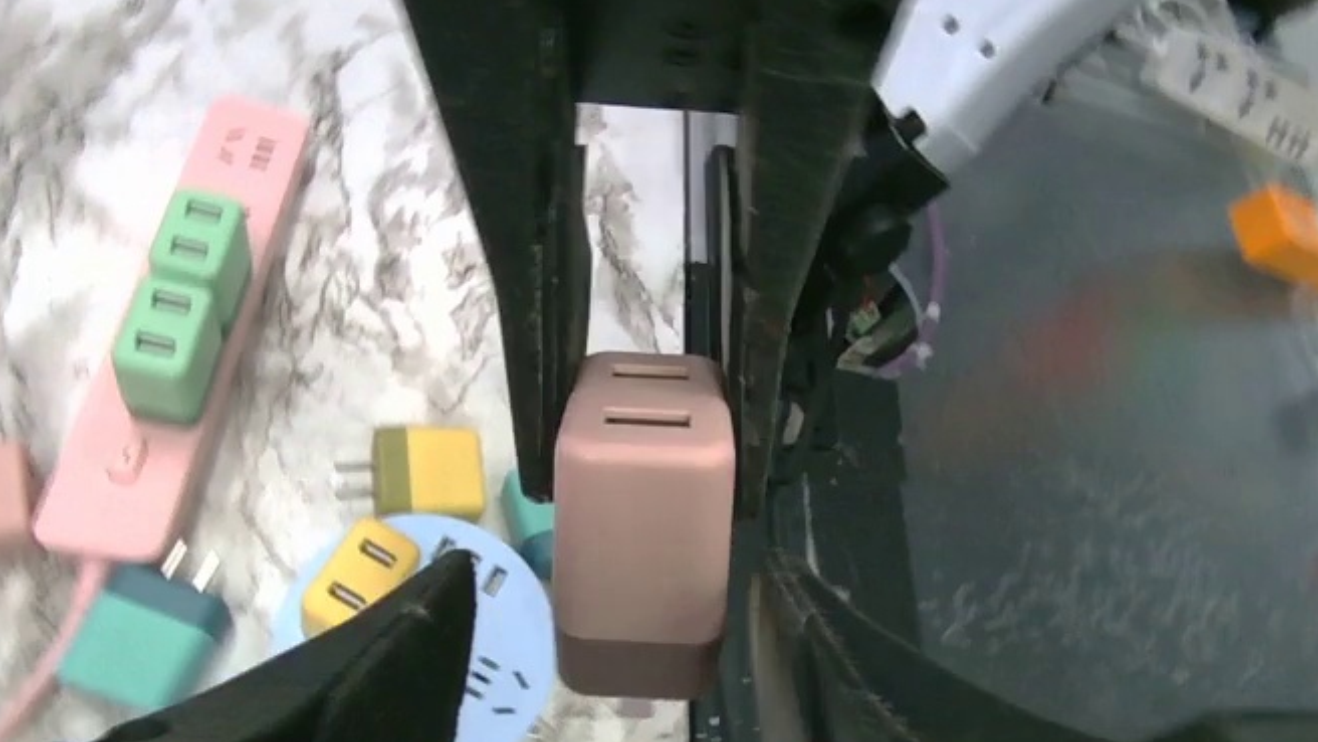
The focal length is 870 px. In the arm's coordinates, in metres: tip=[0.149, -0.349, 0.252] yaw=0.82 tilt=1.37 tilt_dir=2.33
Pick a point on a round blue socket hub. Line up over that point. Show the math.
Round blue socket hub: at (513, 664)
Going straight down, the gripper lands at: (612, 567)
Error right in the image ≈ 0.018 m, after correcting for the viewing angle (in raw pixels, the point is left of the landing spot)
Error up in the image ≈ 0.035 m, after correcting for the viewing angle (in raw pixels, the point is below the landing spot)
Image right, in the arm's axes = (cos(yaw), sin(yaw)) = (cos(0.82), sin(0.82)) = (0.682, 0.731)
Image up, in the arm's axes = (-sin(yaw), cos(yaw)) = (-0.731, 0.682)
Move = error right · image right + error up · image up = 0.018 · (0.682, 0.731) + 0.035 · (-0.731, 0.682) = (-0.013, 0.037) m
Target = tip + move = (0.149, -0.349) + (-0.013, 0.037) = (0.136, -0.312) m
Distance to move = √((-0.013)² + 0.037²) = 0.039 m
Already lined up (within 0.02 m)? 0.039 ≥ 0.02, so no
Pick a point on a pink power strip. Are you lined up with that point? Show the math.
Pink power strip: at (123, 479)
Going straight down, the gripper lands at: (612, 567)
Error right in the image ≈ -0.135 m
Error up in the image ≈ 0.092 m
Image right, in the arm's axes = (cos(yaw), sin(yaw)) = (cos(0.82), sin(0.82)) = (0.682, 0.731)
Image up, in the arm's axes = (-sin(yaw), cos(yaw)) = (-0.731, 0.682)
Move = error right · image right + error up · image up = -0.135 · (0.682, 0.731) + 0.092 · (-0.731, 0.682) = (-0.159, -0.036) m
Target = tip + move = (0.149, -0.349) + (-0.159, -0.036) = (-0.010, -0.385) m
Distance to move = √((-0.159)² + (-0.036)²) = 0.163 m
Lined up (within 0.02 m)? 0.163 ≥ 0.02, so no
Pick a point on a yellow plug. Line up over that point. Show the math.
Yellow plug: at (378, 558)
Going straight down, the gripper lands at: (612, 567)
Error right in the image ≈ -0.039 m
Error up in the image ≈ 0.057 m
Image right, in the arm's axes = (cos(yaw), sin(yaw)) = (cos(0.82), sin(0.82)) = (0.682, 0.731)
Image up, in the arm's axes = (-sin(yaw), cos(yaw)) = (-0.731, 0.682)
Move = error right · image right + error up · image up = -0.039 · (0.682, 0.731) + 0.057 · (-0.731, 0.682) = (-0.068, 0.010) m
Target = tip + move = (0.149, -0.349) + (-0.068, 0.010) = (0.081, -0.339) m
Distance to move = √((-0.068)² + 0.010²) = 0.069 m
Already lined up (within 0.02 m)? 0.069 ≥ 0.02, so no
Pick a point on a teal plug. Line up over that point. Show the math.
Teal plug: at (159, 624)
Going straight down, the gripper lands at: (612, 567)
Error right in the image ≈ -0.110 m
Error up in the image ≈ 0.039 m, after correcting for the viewing angle (in raw pixels, the point is below the landing spot)
Image right, in the arm's axes = (cos(yaw), sin(yaw)) = (cos(0.82), sin(0.82)) = (0.682, 0.731)
Image up, in the arm's axes = (-sin(yaw), cos(yaw)) = (-0.731, 0.682)
Move = error right · image right + error up · image up = -0.110 · (0.682, 0.731) + 0.039 · (-0.731, 0.682) = (-0.104, -0.054) m
Target = tip + move = (0.149, -0.349) + (-0.104, -0.054) = (0.045, -0.403) m
Distance to move = √((-0.104)² + (-0.054)²) = 0.117 m
Already lined up (within 0.02 m)? 0.117 ≥ 0.02, so no
